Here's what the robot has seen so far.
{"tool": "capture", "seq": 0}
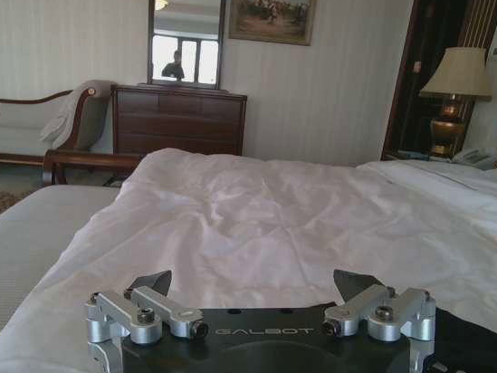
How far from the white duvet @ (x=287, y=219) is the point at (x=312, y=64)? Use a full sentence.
The vector from the point at (x=312, y=64) to the white duvet @ (x=287, y=219) has a length of 2.95 metres.
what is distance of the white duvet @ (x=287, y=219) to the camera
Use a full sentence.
From the lens, the white duvet @ (x=287, y=219) is about 0.96 metres away.
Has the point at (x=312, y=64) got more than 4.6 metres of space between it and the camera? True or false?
False.
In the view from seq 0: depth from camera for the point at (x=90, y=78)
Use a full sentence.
The range from the camera to the point at (x=90, y=78) is 3.35 metres.
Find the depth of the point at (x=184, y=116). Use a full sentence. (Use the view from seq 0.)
From the lens, the point at (x=184, y=116) is about 3.09 metres away.
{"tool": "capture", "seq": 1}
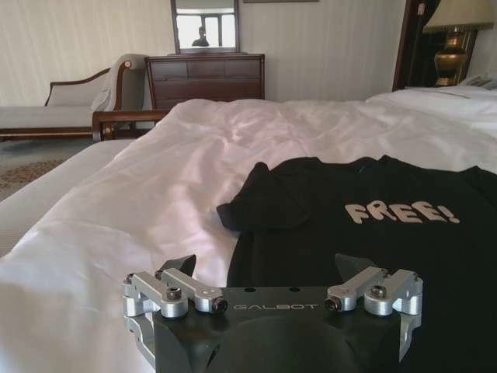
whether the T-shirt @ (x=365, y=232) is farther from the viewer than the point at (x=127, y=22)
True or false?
False.
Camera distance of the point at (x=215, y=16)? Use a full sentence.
The point at (x=215, y=16) sits 3.18 metres from the camera.
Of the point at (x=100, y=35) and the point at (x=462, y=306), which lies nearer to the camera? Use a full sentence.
Of the point at (x=100, y=35) and the point at (x=462, y=306), the shallower in depth is the point at (x=462, y=306).
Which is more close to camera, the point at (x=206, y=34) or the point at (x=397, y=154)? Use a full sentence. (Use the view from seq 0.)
Comparing the point at (x=206, y=34) and the point at (x=397, y=154), the smaller distance from the camera belongs to the point at (x=397, y=154).
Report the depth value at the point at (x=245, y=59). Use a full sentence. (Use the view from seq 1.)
Looking through the camera, the point at (x=245, y=59) is about 2.95 metres away.
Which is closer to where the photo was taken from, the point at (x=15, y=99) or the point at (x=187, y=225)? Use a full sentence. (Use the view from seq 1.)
Of the point at (x=15, y=99) and the point at (x=187, y=225), the camera is closer to the point at (x=187, y=225).
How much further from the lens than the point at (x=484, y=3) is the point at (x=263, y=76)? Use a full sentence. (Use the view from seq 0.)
The depth gap between the point at (x=484, y=3) and the farther point at (x=263, y=76) is 0.97 metres.
